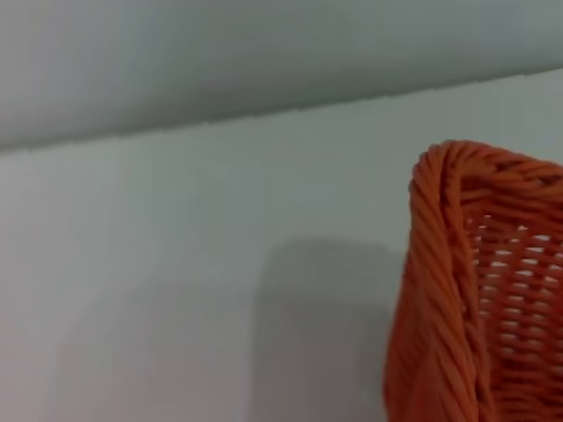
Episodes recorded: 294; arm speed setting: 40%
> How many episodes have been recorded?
294 episodes
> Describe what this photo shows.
Part of an orange-red woven basket with a braided rim comes in from the right side of the photo. The rest is a plain, pale surface with soft shadows on it, and a blurred edge runs across the top.
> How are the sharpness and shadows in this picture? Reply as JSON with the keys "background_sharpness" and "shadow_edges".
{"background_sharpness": "blurry", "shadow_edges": "soft"}
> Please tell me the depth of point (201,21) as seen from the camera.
0.453 m
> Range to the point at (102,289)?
0.391 m
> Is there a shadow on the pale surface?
Yes, there is.
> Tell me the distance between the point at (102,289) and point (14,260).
0.044 m
